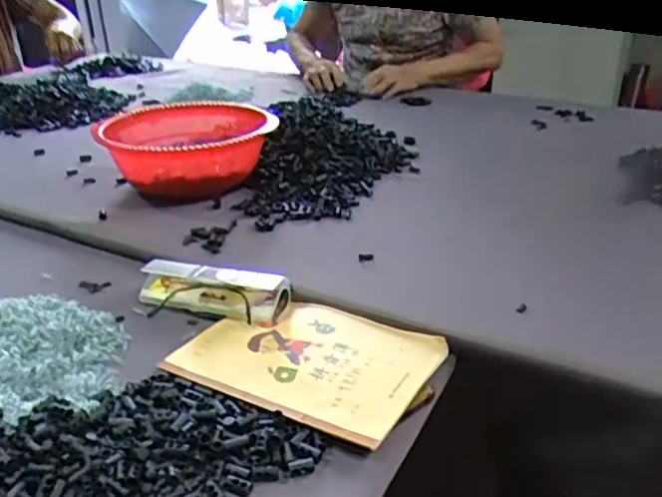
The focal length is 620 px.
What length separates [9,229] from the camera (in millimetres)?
812

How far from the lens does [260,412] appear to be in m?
0.48

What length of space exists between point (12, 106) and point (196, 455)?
3.627 ft

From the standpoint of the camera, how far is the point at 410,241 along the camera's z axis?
1.00 m

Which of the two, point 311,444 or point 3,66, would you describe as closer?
point 311,444

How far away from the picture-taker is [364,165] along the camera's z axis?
897 millimetres

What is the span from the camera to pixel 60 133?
3.844 feet

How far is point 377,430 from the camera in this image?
1.508 feet

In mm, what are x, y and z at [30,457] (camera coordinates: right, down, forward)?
(-209, 145, 433)

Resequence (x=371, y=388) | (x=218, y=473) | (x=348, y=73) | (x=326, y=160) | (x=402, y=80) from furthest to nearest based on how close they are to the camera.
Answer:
(x=348, y=73) → (x=402, y=80) → (x=326, y=160) → (x=371, y=388) → (x=218, y=473)

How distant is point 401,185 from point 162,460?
0.59 m

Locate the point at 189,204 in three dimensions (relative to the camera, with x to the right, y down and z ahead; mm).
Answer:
(-189, -59, 832)

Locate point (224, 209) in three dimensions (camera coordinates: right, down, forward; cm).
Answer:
(-14.0, -5.2, 82.0)

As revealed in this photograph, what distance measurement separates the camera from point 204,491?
0.42 m

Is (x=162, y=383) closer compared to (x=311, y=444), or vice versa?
(x=311, y=444)

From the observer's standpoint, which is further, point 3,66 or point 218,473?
point 3,66

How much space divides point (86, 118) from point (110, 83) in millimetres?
347

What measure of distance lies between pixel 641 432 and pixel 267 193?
520 millimetres

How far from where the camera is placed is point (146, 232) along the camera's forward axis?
30.35 inches

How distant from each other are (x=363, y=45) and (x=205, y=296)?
3.578 ft

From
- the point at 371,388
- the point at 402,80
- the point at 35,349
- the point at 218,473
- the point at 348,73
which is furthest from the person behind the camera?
the point at 348,73

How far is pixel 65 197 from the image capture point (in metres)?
0.86

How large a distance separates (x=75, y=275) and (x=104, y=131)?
0.23 metres
